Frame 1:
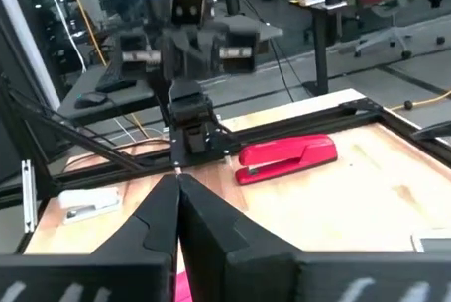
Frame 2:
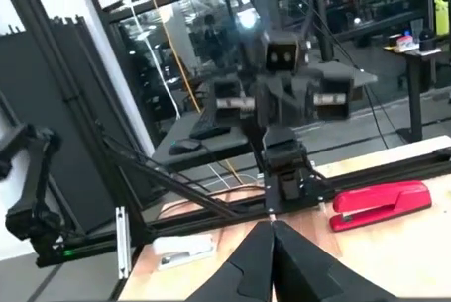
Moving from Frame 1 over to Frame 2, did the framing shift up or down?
up
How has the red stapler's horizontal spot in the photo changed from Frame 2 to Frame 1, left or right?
left
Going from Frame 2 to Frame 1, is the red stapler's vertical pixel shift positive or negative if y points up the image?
positive
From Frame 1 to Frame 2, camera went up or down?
up
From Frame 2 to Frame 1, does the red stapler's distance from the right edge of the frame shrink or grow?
grow
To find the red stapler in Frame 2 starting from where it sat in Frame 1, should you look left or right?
right
